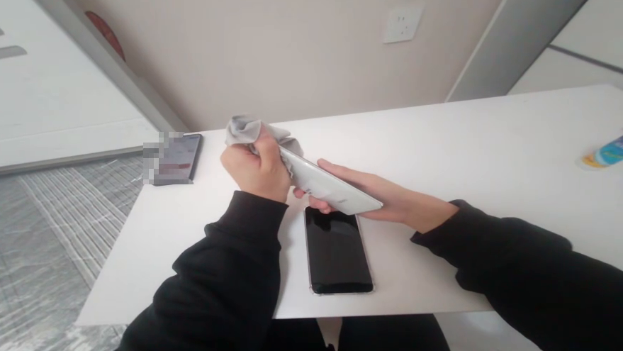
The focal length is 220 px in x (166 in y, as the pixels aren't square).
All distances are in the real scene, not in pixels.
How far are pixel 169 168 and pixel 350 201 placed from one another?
351 millimetres

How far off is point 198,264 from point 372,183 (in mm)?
203

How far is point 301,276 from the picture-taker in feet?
0.836

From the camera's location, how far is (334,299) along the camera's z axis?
0.234m

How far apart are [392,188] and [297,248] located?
154 millimetres

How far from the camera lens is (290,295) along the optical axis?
24.3 cm

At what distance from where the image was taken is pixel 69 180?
0.672 metres

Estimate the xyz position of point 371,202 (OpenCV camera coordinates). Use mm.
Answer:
(60, 37, 229)

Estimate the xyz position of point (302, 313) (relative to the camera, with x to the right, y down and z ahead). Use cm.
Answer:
(-1.0, 19.6, 22.8)

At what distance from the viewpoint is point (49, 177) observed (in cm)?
69.5

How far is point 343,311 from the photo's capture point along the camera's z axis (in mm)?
224

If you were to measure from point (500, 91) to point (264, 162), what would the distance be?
0.863 metres

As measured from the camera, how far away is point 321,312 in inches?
8.89

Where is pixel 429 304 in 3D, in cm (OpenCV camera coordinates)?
(11.8, 17.2, 22.4)

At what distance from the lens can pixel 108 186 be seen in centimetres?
63.9

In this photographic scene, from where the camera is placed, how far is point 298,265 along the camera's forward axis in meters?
0.265
